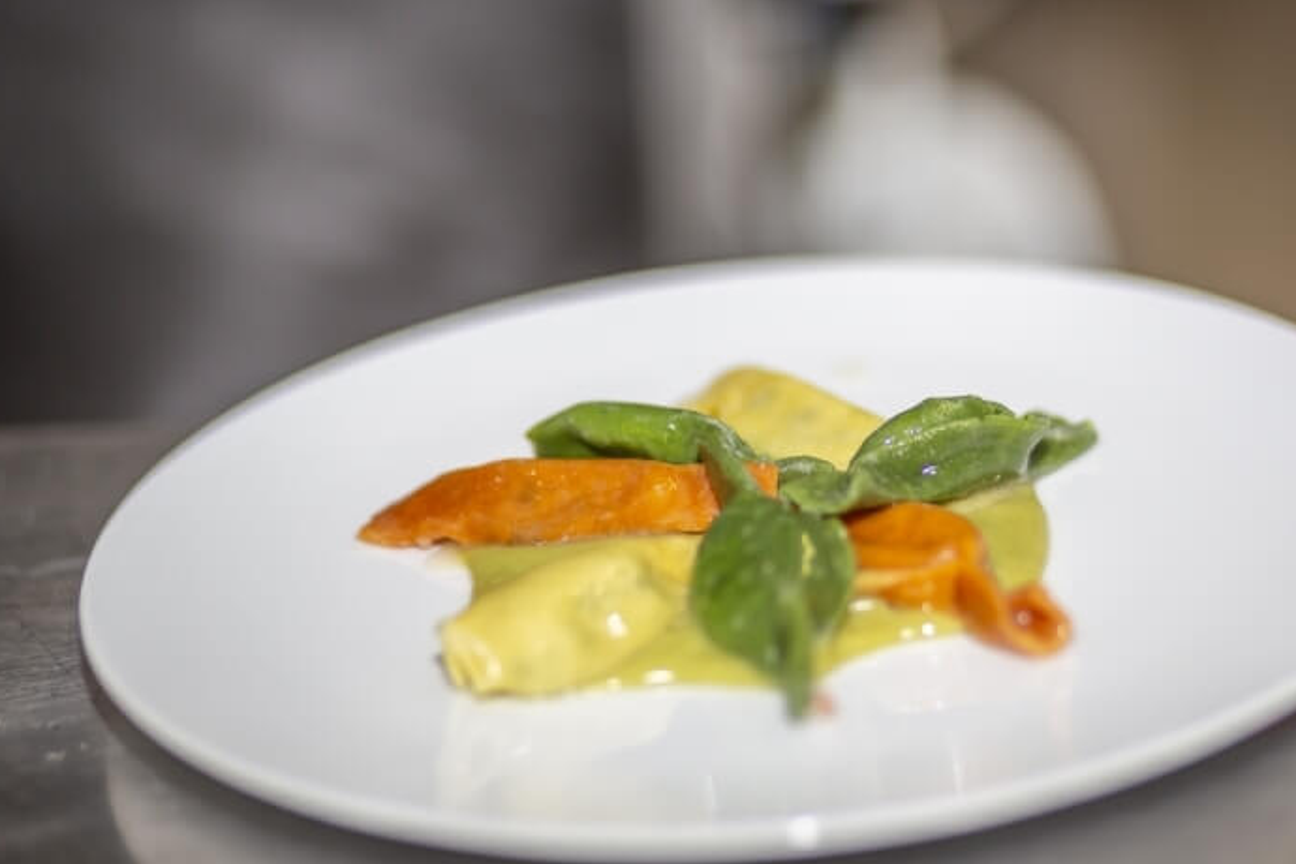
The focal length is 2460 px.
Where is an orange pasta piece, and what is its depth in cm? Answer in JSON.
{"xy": [553, 504], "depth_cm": 55.4}
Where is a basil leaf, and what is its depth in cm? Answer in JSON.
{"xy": [941, 457], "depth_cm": 54.9}
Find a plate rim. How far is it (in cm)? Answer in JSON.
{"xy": [772, 829], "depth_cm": 41.2}
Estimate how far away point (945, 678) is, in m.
0.473
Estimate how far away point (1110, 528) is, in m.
0.533
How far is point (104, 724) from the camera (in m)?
0.508
